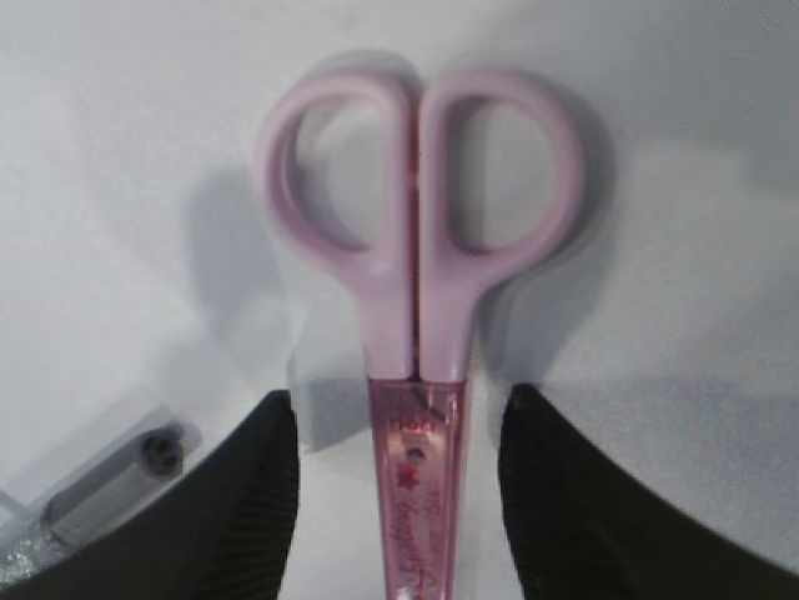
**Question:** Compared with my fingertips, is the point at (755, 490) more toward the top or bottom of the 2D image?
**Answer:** The point at (755, 490) is closer to the bottom edge than the fingertips.

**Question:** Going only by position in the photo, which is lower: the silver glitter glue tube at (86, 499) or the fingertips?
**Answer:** In the photo, the silver glitter glue tube at (86, 499) appears lower than the fingertips.

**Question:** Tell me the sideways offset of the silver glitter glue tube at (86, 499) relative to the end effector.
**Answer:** It's 6.5 cm left.

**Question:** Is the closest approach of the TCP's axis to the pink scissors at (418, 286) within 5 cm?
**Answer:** Yes

